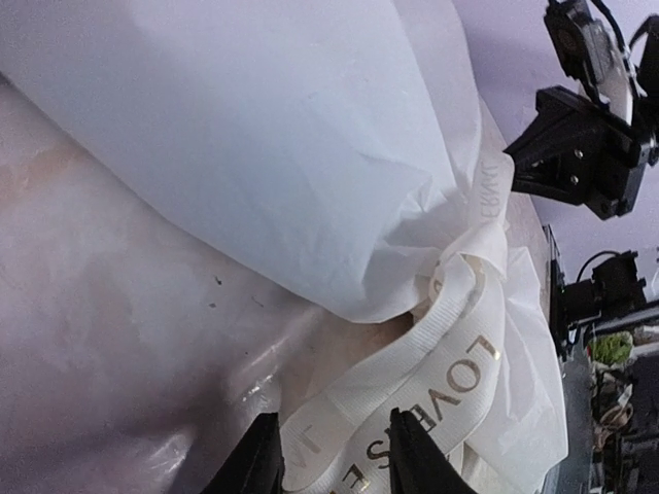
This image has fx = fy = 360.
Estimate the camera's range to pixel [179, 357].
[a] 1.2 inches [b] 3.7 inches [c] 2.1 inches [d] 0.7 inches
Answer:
[b]
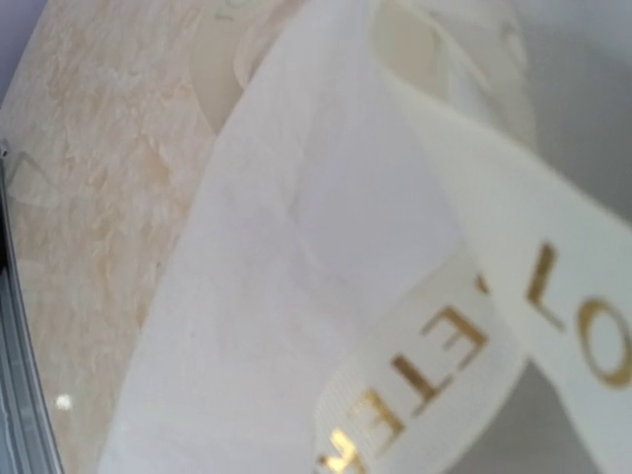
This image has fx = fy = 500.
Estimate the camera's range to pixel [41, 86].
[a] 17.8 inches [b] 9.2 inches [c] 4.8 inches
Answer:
[a]
